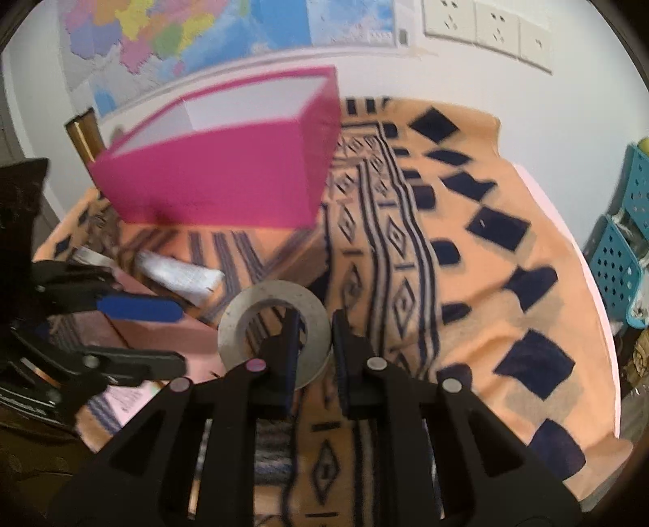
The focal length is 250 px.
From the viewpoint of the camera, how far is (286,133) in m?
0.155

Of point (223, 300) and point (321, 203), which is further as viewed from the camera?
point (321, 203)

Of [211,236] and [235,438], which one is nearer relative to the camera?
[235,438]

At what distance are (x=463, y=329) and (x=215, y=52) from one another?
1.716ft

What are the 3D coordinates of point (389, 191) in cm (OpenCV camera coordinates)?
(7.3, -6.1, 23.0)

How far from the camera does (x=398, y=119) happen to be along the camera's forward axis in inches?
13.09

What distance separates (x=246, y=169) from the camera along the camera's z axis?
0.185 meters

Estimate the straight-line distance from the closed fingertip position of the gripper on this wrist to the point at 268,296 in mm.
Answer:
29

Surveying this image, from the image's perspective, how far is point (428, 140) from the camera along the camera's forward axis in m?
0.332

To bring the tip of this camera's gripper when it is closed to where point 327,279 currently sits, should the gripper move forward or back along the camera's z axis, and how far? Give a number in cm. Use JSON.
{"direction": "forward", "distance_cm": 5.7}

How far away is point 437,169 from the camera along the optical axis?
0.900 feet

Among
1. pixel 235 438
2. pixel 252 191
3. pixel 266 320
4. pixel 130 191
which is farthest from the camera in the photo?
pixel 130 191

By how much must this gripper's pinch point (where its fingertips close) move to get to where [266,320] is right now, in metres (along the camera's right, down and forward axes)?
(-0.035, 0.009, 0.039)

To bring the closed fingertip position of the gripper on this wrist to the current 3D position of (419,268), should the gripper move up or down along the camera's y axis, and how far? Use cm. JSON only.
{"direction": "up", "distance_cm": 2.6}

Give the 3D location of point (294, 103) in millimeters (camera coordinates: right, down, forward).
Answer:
(-32, -239, 344)

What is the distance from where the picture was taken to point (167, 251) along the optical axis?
23.1 cm

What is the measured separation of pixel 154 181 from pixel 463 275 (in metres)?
0.296

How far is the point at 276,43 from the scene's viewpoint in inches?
11.68

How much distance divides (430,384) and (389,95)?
0.408 m

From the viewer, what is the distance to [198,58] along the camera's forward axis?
1.055 ft

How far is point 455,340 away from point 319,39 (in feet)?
1.395

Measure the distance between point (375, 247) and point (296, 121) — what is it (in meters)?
0.115

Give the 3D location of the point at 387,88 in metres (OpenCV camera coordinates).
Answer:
(0.117, -0.267, 0.324)

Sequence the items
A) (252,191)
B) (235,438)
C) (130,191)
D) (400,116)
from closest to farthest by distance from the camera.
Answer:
1. (235,438)
2. (252,191)
3. (130,191)
4. (400,116)

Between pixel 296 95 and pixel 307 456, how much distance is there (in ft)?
1.396

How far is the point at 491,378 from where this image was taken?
4.42 inches

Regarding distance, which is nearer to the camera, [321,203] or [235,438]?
[235,438]
